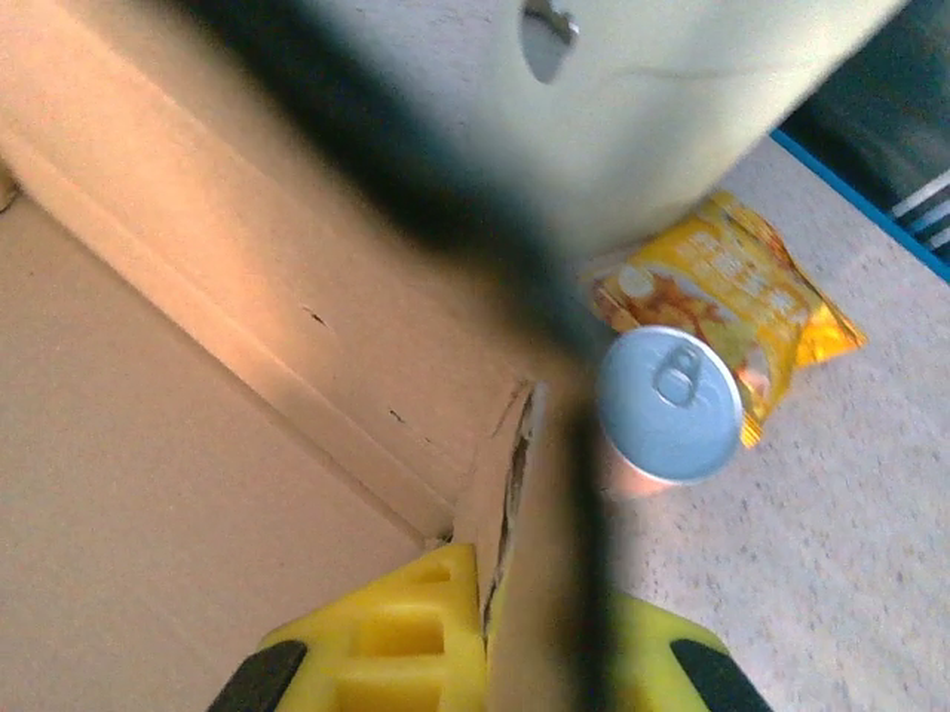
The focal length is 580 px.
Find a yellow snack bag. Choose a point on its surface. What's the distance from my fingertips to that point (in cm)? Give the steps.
Where the fingertips would meet: pixel (485, 577), depth ≈ 9.3 cm
Yellow snack bag: pixel (717, 278), depth ≈ 34.0 cm
Ahead = object depth − fingertip depth = 34.0 − 9.3 = 24.7 cm
Right of the fingertips ≈ 14.0 cm
Down from the fingertips ≈ -8.4 cm
Straight-line distance = √(ahead² + right² + down²) = √(24.7² + 14.0² + (-8.4)²) = 29.6 cm
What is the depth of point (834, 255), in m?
0.411
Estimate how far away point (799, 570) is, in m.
0.320
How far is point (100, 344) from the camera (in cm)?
27.7
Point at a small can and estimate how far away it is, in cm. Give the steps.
Position in the image: (668, 393)
Edges: (664, 327), (676, 485)
Size in pixels = √((676 − 664)² + (485 − 327)²) = 158 px
Real size ≈ 7.6 cm
Distance from the camera = focal length × real size ÷ size in pixels = 580 × 7.6 ÷ 158 = 27.9 cm
